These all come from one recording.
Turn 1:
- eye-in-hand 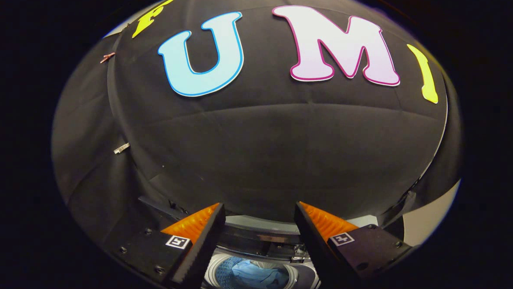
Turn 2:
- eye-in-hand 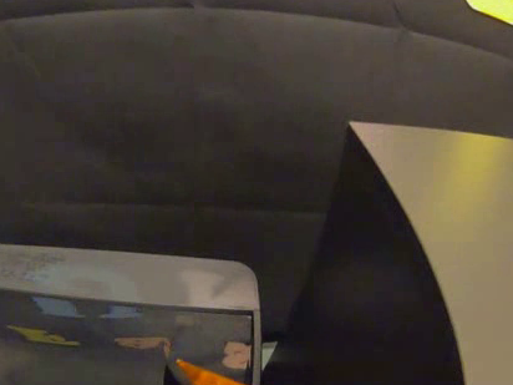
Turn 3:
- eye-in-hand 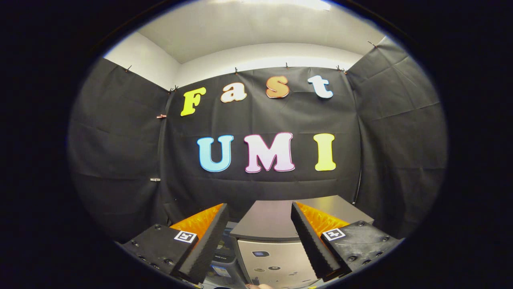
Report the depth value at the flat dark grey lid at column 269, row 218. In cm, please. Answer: Depth: 37.6 cm.
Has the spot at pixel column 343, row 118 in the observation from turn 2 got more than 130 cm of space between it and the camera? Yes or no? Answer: no
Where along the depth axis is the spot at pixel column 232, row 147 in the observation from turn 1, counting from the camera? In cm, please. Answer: About 47.2 cm from the camera.
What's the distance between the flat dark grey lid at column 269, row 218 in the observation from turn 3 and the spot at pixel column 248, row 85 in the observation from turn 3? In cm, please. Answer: About 112.4 cm, straight-line.
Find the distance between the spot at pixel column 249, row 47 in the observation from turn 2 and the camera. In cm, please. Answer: It's about 56.1 cm away.
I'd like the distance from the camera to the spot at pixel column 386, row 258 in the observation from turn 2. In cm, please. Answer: Roughly 21.8 cm.
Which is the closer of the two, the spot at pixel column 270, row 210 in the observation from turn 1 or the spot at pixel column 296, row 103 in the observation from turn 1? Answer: The spot at pixel column 296, row 103 in the observation from turn 1 is the nearer one.
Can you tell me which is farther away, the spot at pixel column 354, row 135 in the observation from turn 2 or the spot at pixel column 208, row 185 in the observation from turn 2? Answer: I'd go with the spot at pixel column 208, row 185 in the observation from turn 2.
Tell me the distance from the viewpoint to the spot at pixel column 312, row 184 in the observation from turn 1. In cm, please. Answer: 48.1 cm from the camera.
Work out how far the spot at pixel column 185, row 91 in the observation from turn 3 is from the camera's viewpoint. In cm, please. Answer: 113.5 cm from the camera.
